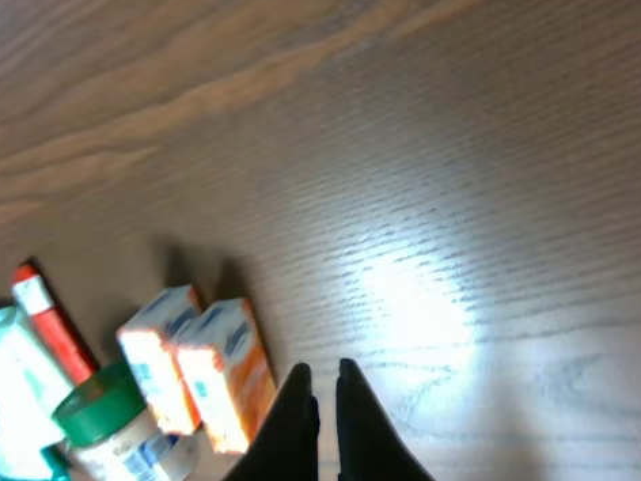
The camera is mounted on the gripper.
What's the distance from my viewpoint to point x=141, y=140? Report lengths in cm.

25.1 cm

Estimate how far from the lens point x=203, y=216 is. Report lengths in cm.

25.9 cm

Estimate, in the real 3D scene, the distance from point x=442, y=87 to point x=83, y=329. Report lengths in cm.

30.1 cm

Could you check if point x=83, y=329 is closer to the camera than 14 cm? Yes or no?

No

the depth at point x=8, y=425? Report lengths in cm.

38.4 cm

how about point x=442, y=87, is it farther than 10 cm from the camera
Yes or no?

Yes

